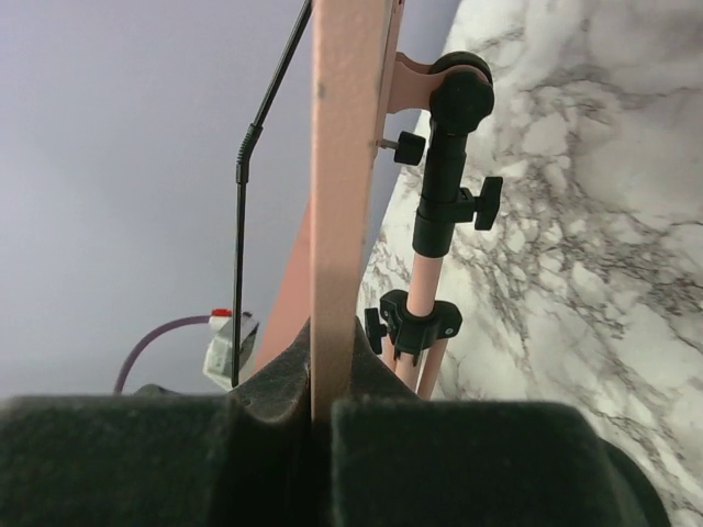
From the camera's point of view, is the spot at [331, 391] or the spot at [276, 234] farther away?
A. the spot at [331, 391]
B. the spot at [276, 234]

B

What's the camera's distance to the spot at [610, 268]?
A. 0.313 m
B. 0.203 m
C. 0.131 m
D. 0.085 m

A

At what distance from the camera does the spot at [473, 45] appear?
A. 0.519 m
B. 0.801 m

A

How far off is the spot at [352, 210] from whoever took this picture?
A. 0.065 m
B. 0.139 m
C. 0.640 m
D. 0.298 m

A

From where the camera is, is the spot at [620, 273] the more distant one compared to the spot at [99, 257]?
A. Yes
B. No

B

